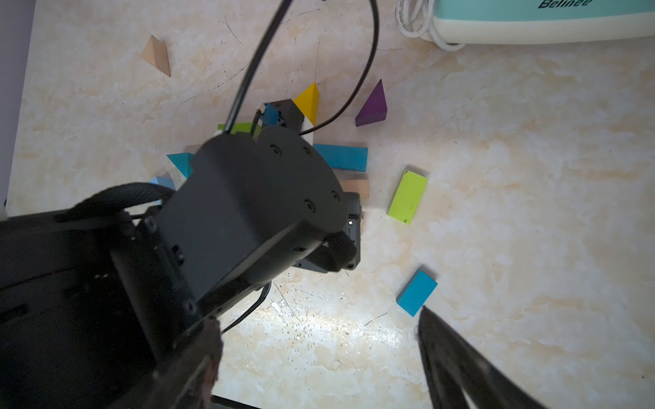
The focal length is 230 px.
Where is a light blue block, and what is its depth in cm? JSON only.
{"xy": [412, 297], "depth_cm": 28.7}
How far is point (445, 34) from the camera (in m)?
0.287
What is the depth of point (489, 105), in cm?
29.6
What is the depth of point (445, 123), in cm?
30.5
